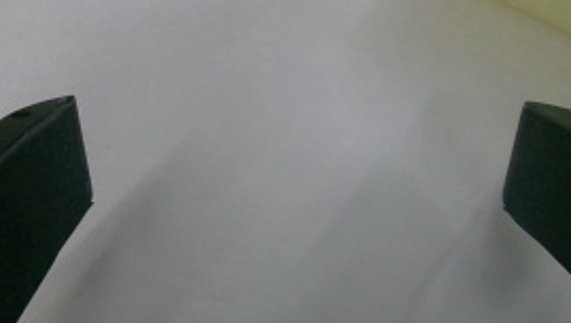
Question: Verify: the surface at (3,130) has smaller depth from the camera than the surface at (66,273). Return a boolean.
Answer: true

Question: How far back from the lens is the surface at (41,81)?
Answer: approximately 126 mm

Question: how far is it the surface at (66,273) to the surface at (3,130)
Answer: approximately 48 mm

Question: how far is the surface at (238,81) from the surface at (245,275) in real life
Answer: approximately 52 mm

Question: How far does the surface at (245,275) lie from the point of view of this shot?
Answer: approximately 111 mm

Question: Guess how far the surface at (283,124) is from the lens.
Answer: approximately 124 mm

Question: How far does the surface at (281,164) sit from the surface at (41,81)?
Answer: approximately 72 mm

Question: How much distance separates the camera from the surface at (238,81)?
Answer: approximately 128 mm

